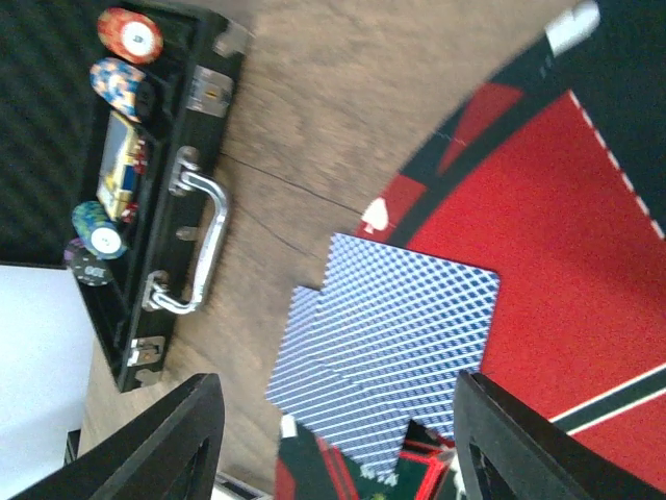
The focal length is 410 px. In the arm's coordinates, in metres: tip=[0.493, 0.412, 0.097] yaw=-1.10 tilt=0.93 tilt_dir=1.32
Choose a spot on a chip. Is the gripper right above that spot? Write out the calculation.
Chip: pixel (128, 33)
Going straight down, the gripper lands at: (477, 363)
Offset right in the picture ~ -0.289 m
Offset up in the picture ~ 0.253 m
Picture right, in the arm's axes = (cos(yaw), sin(yaw)) = (cos(-1.10), sin(-1.10)) = (0.454, -0.891)
Picture up, in the arm's axes = (-sin(yaw), cos(yaw)) = (0.891, 0.454)
Move = offset right * picture right + offset up * picture up = -0.289 * (0.454, -0.891) + 0.253 * (0.891, 0.454) = (0.094, 0.372) m
Target = tip + move = (0.493, 0.412) + (0.094, 0.372) = (0.587, 0.784) m
Distance to move = sqrt(0.094**2 + 0.372**2) = 0.384 m
Lined up (within 0.02 m)? 0.384 >= 0.02, so no
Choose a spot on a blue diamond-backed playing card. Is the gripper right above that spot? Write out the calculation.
Blue diamond-backed playing card: pixel (401, 322)
Going straight down, the gripper lands at: (477, 363)
Offset right in the picture ~ -0.032 m
Offset up in the picture ~ 0.013 m
Picture right, in the arm's axes = (cos(yaw), sin(yaw)) = (cos(-1.10), sin(-1.10)) = (0.454, -0.891)
Picture up, in the arm's axes = (-sin(yaw), cos(yaw)) = (0.891, 0.454)
Move = offset right * picture right + offset up * picture up = -0.032 * (0.454, -0.891) + 0.013 * (0.891, 0.454) = (-0.003, 0.034) m
Target = tip + move = (0.493, 0.412) + (-0.003, 0.034) = (0.490, 0.446) m
Distance to move = sqrt((-0.003)**2 + 0.034**2) = 0.034 m
Lined up (within 0.02 m)? 0.034 >= 0.02, so no
